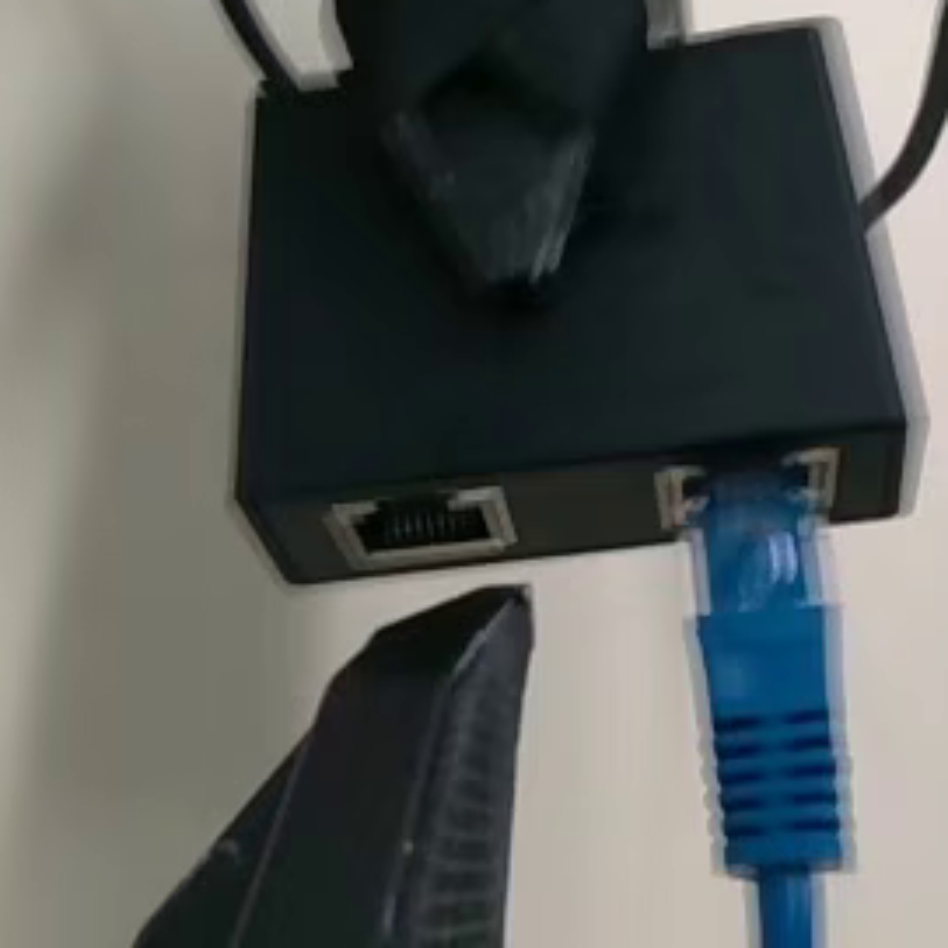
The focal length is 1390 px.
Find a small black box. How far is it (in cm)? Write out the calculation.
Position in the image: (428, 421)
Endpoints: (245, 340), (878, 266)
Apparent size = √((878 - 245)² + (340 - 266)²) = 637 px
Actual size ≈ 5.8 cm
Distance from the camera = focal length × actual size / apparent size = 1390 × 5.8 / 637 = 12.7 cm
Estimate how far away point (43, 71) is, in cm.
26.5
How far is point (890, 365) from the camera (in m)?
0.12
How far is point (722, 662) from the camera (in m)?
0.12
